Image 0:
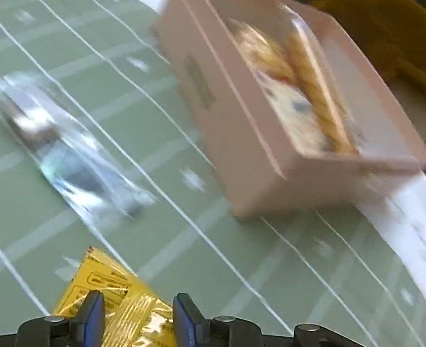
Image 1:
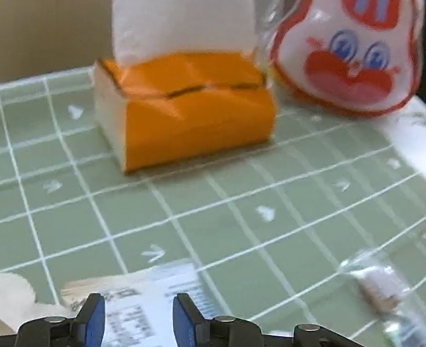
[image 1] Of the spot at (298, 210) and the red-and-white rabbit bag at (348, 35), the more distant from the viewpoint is the red-and-white rabbit bag at (348, 35).
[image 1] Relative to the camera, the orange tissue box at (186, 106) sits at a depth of three hundred eight millimetres.
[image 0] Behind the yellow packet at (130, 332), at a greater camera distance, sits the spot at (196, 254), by ninety-seven millimetres.
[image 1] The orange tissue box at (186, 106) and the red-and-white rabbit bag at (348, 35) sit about two hundred twenty-four millimetres from each other.
